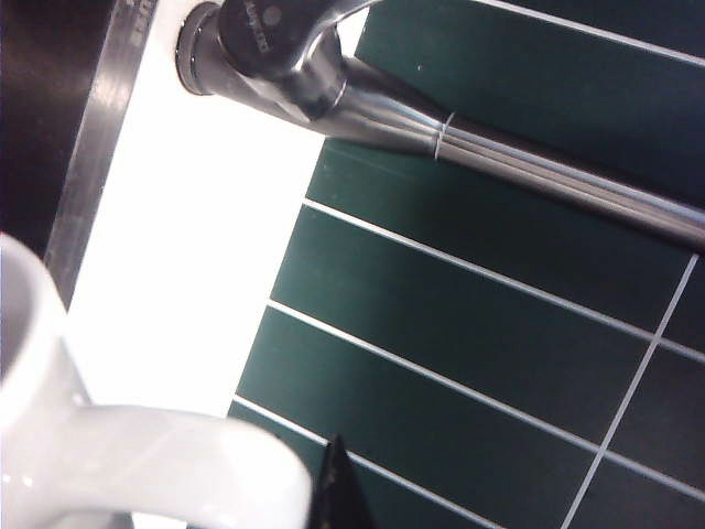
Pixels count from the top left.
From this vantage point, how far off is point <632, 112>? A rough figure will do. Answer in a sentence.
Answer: The depth of point <632, 112> is 0.29 m.
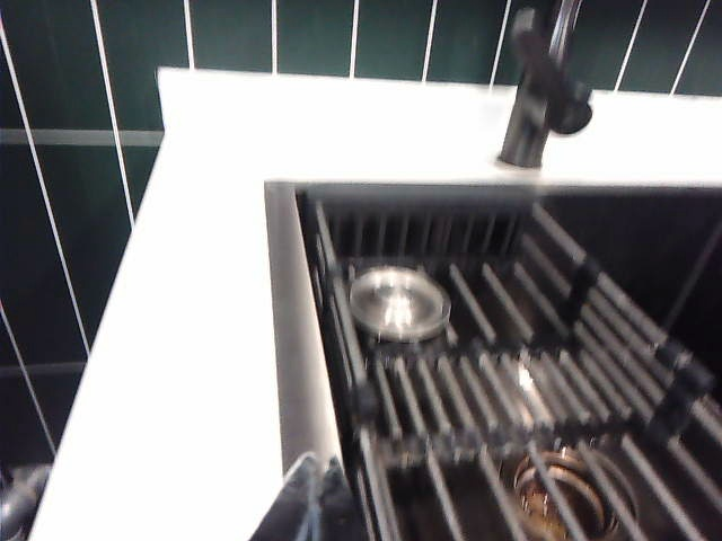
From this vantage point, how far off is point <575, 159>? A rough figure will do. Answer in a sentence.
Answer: The depth of point <575, 159> is 0.57 m.
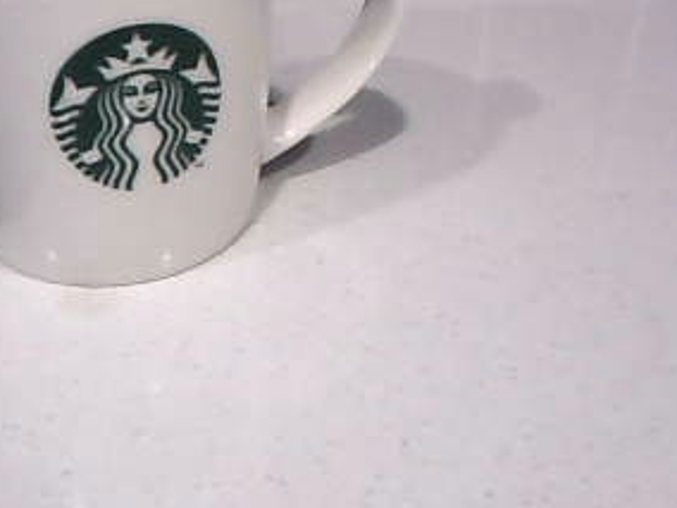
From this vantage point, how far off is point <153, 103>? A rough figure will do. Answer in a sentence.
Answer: The depth of point <153, 103> is 0.24 m.
